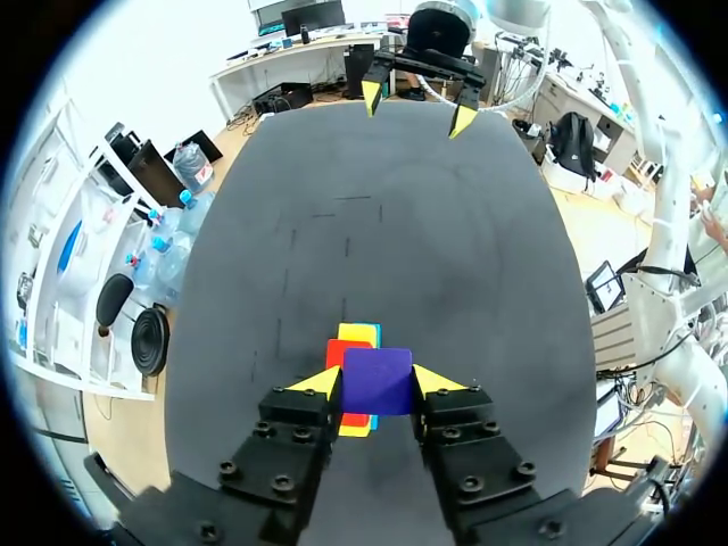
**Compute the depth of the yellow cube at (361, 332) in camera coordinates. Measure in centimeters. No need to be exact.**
19 centimeters

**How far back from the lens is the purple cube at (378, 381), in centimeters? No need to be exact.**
10 centimeters

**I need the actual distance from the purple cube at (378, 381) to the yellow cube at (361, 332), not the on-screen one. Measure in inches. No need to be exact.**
4 inches

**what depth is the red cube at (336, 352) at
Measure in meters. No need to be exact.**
0.16 meters

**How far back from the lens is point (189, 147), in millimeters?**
1202 millimeters

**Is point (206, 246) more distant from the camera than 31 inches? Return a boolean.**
false

